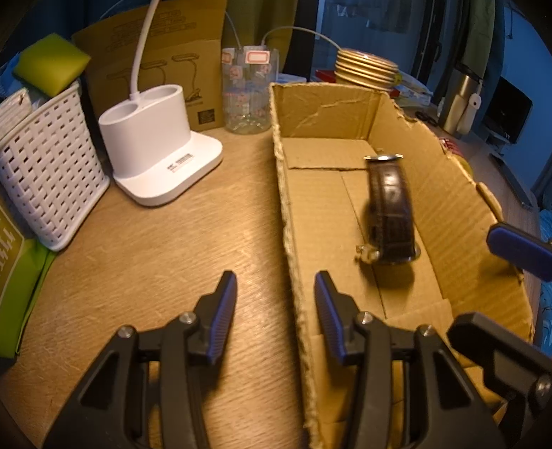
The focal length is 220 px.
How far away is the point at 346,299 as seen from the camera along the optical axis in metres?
0.091

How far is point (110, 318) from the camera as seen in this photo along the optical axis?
0.102m

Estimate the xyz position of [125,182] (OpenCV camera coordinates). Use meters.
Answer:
(-0.138, -0.039, 0.162)

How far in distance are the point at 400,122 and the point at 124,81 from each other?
0.928 feet

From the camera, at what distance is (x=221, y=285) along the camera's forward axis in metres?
0.103

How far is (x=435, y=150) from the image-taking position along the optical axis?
12.8cm

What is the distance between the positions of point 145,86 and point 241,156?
0.140m

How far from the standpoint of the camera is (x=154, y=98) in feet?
0.544

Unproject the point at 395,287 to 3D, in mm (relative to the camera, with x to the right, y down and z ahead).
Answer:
(81, 43, 127)

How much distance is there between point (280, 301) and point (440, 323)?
109mm

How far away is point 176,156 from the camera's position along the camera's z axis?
0.187m

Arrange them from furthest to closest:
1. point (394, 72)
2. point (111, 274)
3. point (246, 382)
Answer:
point (394, 72)
point (111, 274)
point (246, 382)

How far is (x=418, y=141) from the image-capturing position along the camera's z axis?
145 mm

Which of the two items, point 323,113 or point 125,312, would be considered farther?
point 323,113

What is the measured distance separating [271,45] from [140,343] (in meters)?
0.434

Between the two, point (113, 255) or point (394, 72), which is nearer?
point (113, 255)

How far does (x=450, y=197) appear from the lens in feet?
0.387

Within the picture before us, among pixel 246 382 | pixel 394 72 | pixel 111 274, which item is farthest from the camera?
pixel 394 72

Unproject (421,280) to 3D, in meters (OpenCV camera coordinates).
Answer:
(0.107, 0.041, 0.129)

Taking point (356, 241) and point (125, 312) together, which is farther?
point (356, 241)

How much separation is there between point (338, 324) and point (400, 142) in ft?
0.573

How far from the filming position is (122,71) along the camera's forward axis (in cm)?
13.8

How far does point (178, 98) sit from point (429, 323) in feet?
0.885
